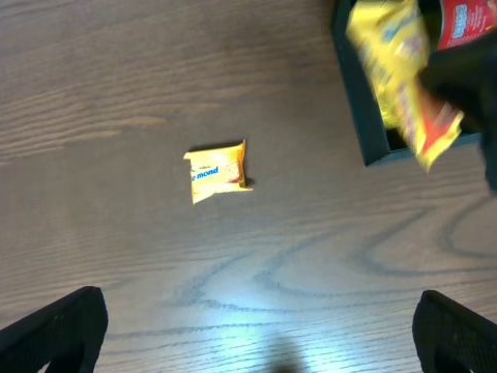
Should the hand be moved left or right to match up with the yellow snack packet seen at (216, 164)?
Left.
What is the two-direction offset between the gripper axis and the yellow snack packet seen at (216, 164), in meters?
Left by 0.046 m and down by 0.074 m.
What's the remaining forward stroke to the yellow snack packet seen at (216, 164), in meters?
About 0.285 m.
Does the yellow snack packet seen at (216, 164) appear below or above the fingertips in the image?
Above.
